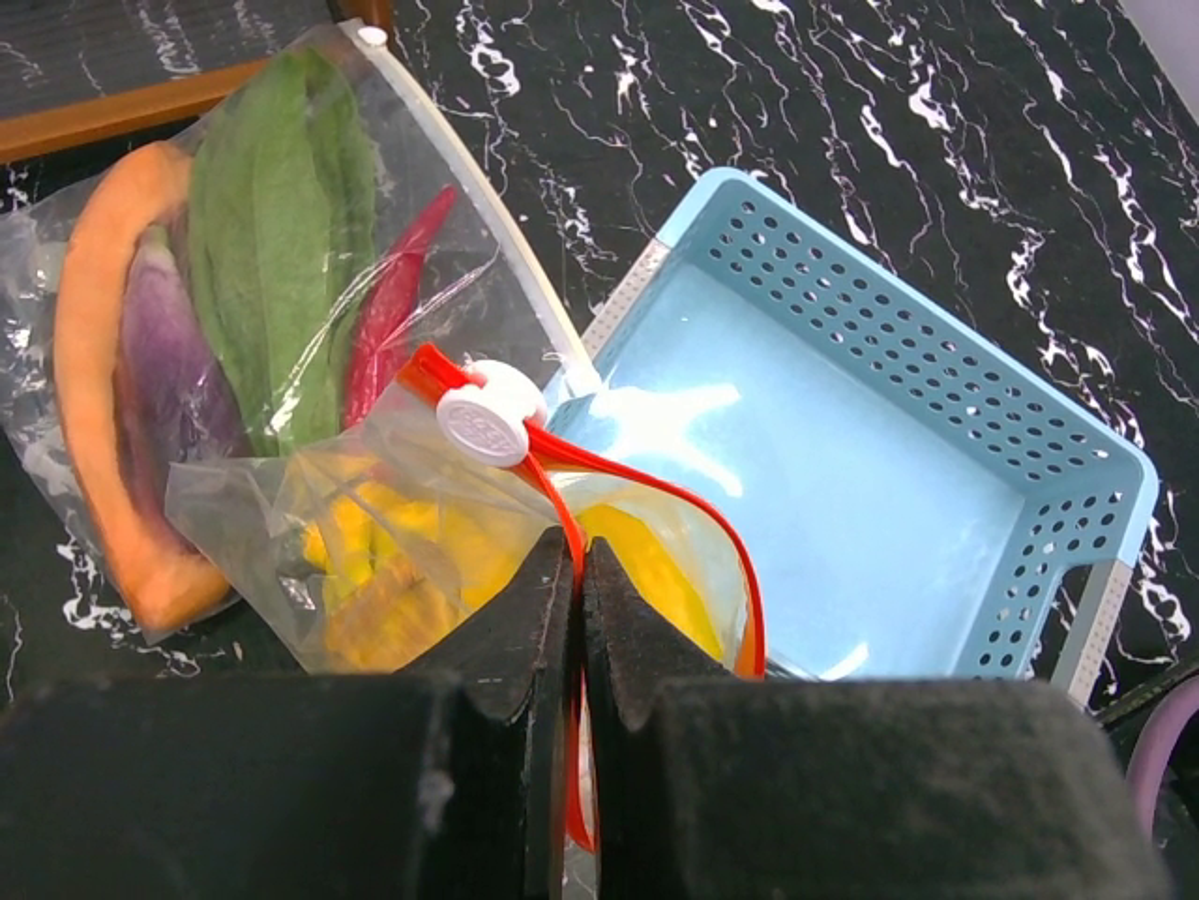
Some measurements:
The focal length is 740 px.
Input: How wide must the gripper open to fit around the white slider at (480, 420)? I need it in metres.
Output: Just about 0.014 m.
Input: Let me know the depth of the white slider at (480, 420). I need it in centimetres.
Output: Approximately 11.7 cm.
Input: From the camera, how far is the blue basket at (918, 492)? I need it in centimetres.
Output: The blue basket at (918, 492) sits about 44.9 cm away.
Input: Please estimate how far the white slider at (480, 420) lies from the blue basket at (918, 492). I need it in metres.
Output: That's roughly 0.400 m.
